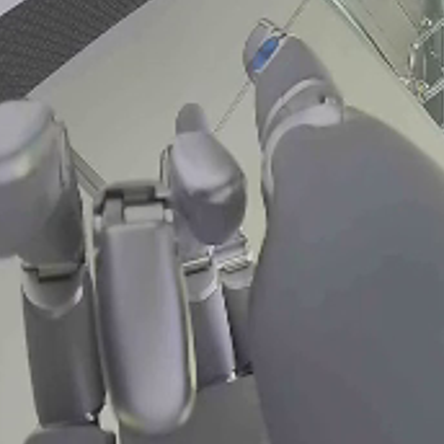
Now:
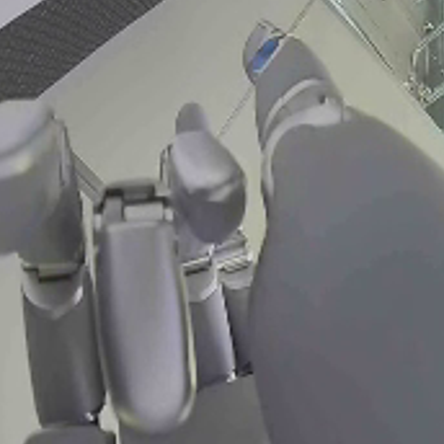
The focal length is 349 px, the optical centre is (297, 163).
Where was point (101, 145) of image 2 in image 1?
[100, 139]
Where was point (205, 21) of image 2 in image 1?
[202, 15]
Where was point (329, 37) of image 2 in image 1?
[326, 31]
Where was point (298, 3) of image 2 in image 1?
out of view
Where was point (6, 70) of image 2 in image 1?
[0, 63]
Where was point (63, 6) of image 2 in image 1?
out of view
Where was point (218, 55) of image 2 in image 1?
[215, 48]
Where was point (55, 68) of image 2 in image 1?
[50, 60]
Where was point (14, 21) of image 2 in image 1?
[8, 13]
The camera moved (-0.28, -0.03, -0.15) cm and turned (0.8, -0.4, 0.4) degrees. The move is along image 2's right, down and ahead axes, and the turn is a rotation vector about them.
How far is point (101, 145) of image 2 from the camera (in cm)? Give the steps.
In image 1: (100, 139)
Lens distortion: too large to triangulate
Depth by eye: about 80.4 cm
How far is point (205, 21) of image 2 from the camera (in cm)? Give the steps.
In image 1: (202, 15)
Lens distortion: too large to triangulate
Depth by eye: about 97.4 cm
